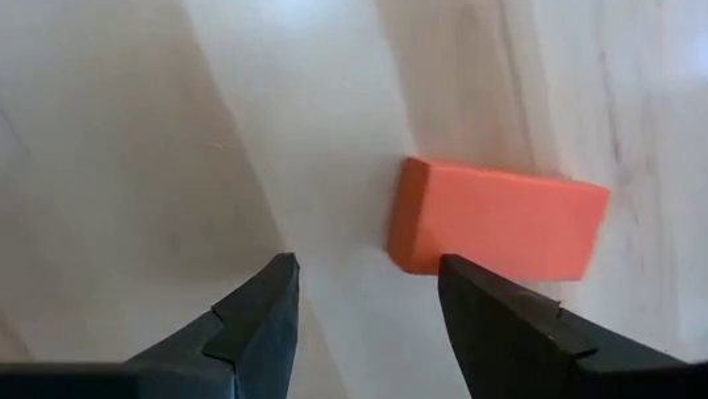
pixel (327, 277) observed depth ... 12 centimetres
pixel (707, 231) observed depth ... 16 centimetres
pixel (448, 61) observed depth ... 11 centimetres
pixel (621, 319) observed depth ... 16 centimetres
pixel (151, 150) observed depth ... 10 centimetres
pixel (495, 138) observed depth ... 13 centimetres
